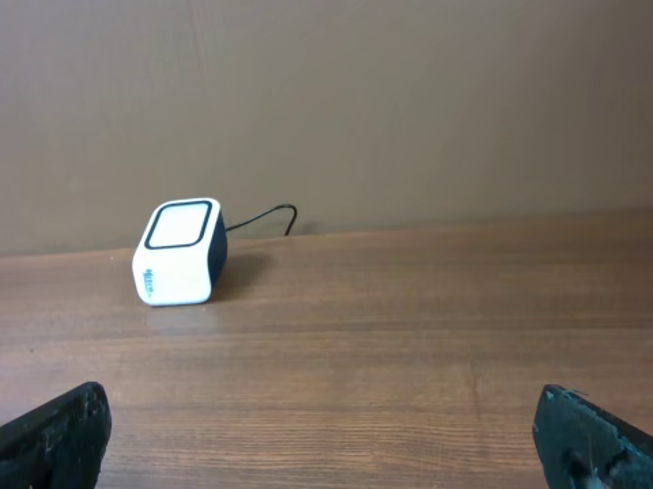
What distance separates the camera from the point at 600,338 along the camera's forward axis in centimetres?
37.4

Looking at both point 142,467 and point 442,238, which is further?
point 442,238

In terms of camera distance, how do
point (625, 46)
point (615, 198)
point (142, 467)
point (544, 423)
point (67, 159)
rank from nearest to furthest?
point (544, 423) < point (142, 467) < point (625, 46) < point (615, 198) < point (67, 159)

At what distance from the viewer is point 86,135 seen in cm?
62.7

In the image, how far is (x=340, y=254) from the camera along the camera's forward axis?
574 mm

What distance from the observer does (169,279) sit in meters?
0.49

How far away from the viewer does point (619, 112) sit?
1.814 feet

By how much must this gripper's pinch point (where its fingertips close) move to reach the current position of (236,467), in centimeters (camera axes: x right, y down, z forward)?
(-6.1, 11.9, 20.6)

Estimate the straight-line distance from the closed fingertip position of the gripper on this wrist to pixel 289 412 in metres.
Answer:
0.27

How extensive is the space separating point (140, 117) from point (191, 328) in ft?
1.07

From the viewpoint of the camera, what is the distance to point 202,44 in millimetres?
562

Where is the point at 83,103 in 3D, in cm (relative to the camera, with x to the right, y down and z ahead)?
(-33.9, -19.7, 60.8)

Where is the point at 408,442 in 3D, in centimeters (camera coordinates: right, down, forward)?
(5.7, 13.7, 30.5)

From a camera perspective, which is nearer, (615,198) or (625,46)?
(625,46)

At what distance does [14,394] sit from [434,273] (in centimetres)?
43.4

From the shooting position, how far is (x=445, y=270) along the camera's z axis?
19.99 inches

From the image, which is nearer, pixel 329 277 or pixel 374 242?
pixel 329 277

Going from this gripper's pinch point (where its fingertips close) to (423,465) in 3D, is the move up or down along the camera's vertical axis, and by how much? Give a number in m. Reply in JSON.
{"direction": "down", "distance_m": 0.109}

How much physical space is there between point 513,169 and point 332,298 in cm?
31.4

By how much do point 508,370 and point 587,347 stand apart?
2.94 inches

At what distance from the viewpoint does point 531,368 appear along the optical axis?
13.88 inches

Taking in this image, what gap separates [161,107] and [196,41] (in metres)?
0.10

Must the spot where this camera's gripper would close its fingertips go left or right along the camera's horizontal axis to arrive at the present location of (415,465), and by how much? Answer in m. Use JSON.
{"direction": "right", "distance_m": 0.059}

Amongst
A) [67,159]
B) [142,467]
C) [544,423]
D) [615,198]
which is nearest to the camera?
[544,423]

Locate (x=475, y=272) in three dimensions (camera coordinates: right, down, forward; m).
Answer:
(0.167, 0.031, 0.497)

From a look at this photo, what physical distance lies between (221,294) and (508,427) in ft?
1.10

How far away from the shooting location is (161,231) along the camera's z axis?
52.2 cm
